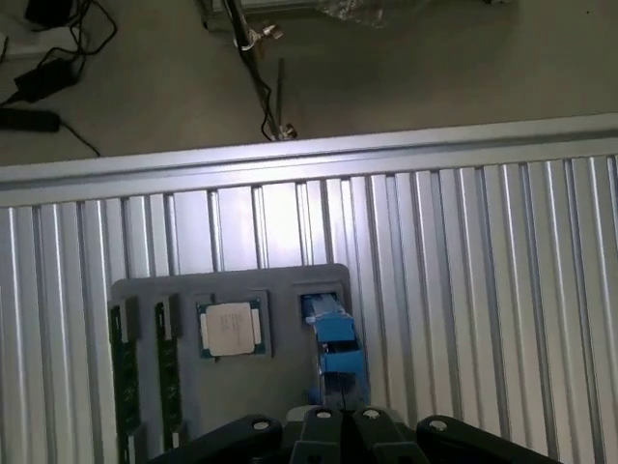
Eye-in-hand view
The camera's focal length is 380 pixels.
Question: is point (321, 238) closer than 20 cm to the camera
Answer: No

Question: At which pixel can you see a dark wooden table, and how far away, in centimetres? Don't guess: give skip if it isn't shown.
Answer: skip

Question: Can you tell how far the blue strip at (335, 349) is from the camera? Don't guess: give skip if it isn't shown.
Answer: 17.5 cm

